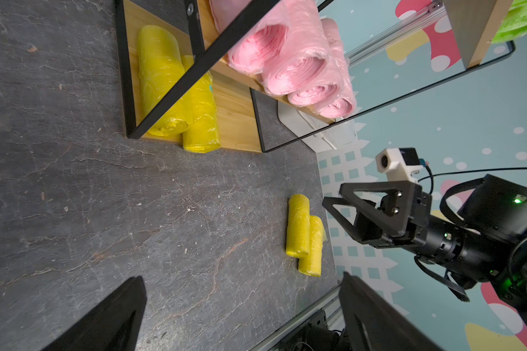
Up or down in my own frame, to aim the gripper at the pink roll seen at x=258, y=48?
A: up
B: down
A
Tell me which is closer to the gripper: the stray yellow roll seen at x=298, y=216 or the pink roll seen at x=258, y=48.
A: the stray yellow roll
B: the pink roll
B
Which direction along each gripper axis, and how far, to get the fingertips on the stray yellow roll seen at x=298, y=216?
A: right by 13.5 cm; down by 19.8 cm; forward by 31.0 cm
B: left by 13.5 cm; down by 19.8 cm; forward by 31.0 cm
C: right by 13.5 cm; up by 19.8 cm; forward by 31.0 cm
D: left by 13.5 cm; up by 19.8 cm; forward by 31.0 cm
A
